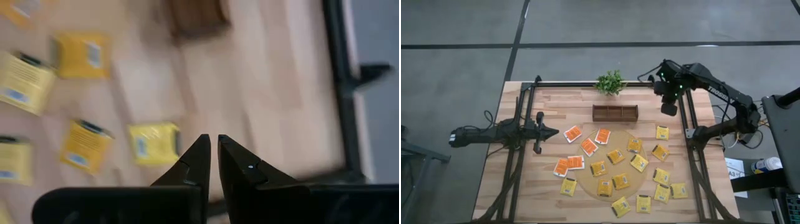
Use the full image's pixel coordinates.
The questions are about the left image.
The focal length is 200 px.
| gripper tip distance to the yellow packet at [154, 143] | 8.8 in |
